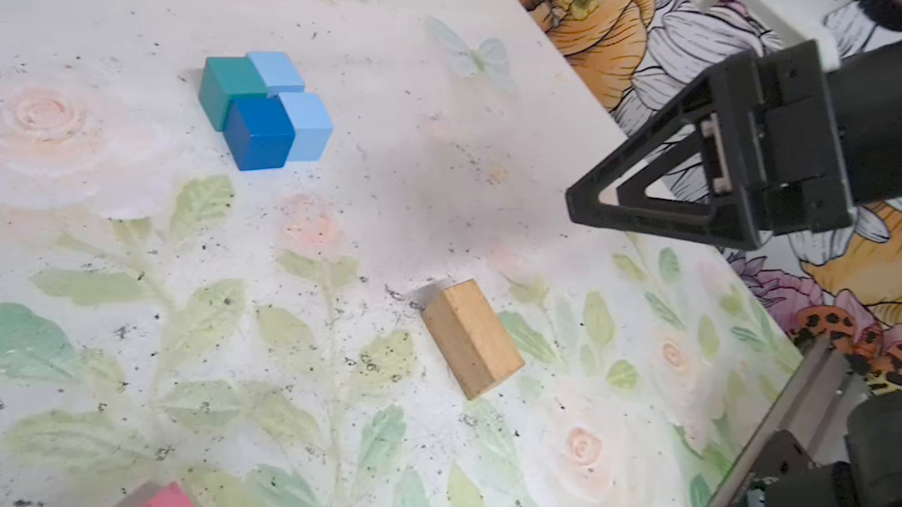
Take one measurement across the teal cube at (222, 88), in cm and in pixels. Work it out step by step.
Physical span ≈ 4.0 cm
Edges: (202, 105), (252, 64)
Span in the image = √((252 - 202)² + (105 - 64)²) = 65 px
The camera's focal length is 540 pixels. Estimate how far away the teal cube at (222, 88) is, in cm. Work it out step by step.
Distance = focal length × physical span / span in the image = 540 × 4.0 / 65 = 33.2 cm
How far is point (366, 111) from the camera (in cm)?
43.2
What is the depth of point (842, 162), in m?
0.196
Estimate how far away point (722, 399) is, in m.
0.458
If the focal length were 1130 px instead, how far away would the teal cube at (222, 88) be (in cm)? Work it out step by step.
Distance = focal length × physical span / span in the image = 1130 × 4.0 / 65 = 69.5 cm
